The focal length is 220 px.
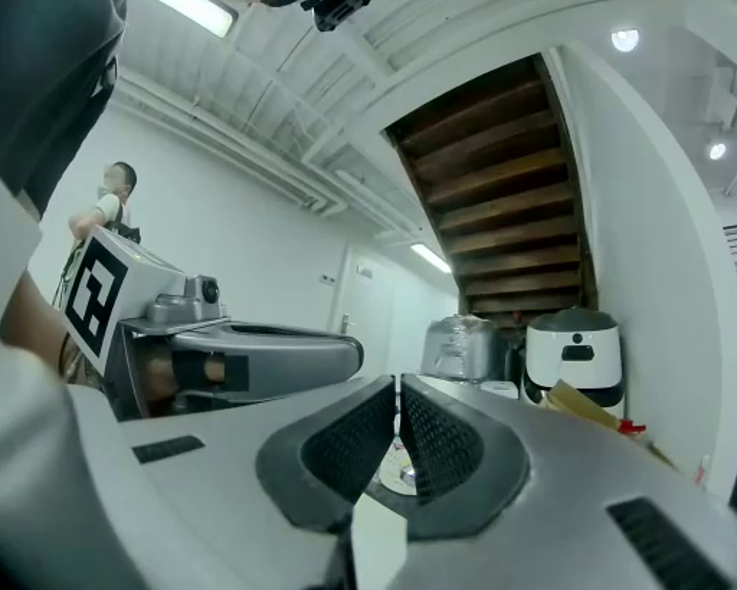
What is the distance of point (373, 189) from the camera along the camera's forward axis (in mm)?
2260

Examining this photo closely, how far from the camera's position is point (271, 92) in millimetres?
1282

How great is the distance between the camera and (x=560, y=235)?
123.9 centimetres

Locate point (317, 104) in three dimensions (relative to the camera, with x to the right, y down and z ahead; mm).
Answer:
(-469, -1527, 1377)

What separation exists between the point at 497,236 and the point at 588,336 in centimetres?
111.7

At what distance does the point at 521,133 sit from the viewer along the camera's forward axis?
95.4 centimetres

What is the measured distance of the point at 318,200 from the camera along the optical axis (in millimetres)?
2221

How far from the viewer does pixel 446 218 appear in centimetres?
175.7

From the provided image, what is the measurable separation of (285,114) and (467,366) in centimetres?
244.2

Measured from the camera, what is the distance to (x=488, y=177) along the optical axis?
1.303 metres

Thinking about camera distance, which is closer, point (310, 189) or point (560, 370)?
point (560, 370)

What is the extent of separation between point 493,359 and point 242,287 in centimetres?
216.1

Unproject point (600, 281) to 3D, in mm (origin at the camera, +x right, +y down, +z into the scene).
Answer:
(1995, -55, 1262)

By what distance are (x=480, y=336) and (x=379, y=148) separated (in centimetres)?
160.6

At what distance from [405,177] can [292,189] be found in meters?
1.224

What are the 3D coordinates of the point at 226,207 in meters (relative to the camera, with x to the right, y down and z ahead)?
(-1.383, -0.790, 1.827)

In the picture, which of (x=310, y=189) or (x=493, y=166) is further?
(x=310, y=189)

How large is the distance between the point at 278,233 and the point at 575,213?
8.847 ft

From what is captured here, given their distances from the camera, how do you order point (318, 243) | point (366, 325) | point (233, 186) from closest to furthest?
point (233, 186) → point (318, 243) → point (366, 325)

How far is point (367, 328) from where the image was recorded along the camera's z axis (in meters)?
2.948

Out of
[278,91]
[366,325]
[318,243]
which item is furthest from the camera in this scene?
[366,325]

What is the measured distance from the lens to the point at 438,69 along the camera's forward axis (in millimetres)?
811

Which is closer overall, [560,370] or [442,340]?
[560,370]
